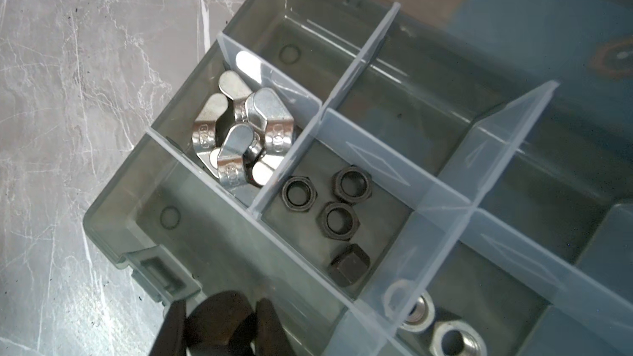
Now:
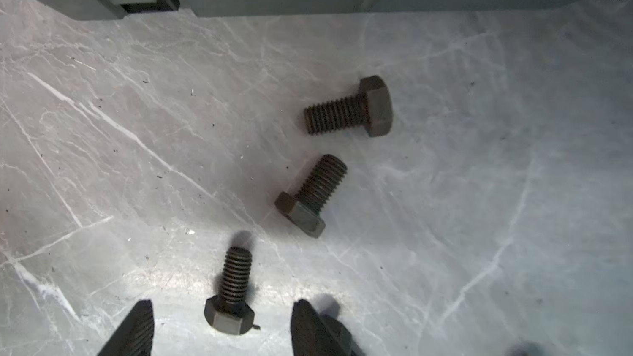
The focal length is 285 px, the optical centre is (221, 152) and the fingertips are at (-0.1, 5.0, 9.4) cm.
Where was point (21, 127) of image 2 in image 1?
[52, 250]
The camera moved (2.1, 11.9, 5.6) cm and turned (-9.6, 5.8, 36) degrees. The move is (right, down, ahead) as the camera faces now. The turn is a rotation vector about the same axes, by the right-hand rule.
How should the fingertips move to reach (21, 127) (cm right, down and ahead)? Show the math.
In image 1: (52, 250)
Lens distortion: small
Without the rotation = (52, 250) rotated by (9.6, -5.8, -36) degrees = (103, 292)
Disparity in y = 292 - 127 = 165 px
Pixels from centre = 292 - 152 = 140 px
Depth = (focal length · move down - pixels from centre · move ahead) / disparity = (285 · 11.9 - 140 · 5.6) / 165 = (3391.5 - 784) / 165 = 2607.5 / 165 = 15.8 cm
Right of the camera = (x - centre x) · depth / focal length = (21 - 221) · 15.8 / 285 = -11.1 cm
Down from the camera = (y - centre y) · depth / focal length = (127 - 152) · 15.8 / 285 = -1.4 cm
Offset = (right, down, depth) - fingertips = (-11.1, -1.4, 15.8) - (-0.1, 5.0, 9.4) = (-11.0, -6.4, 6.4) cm
Between the fingers? no
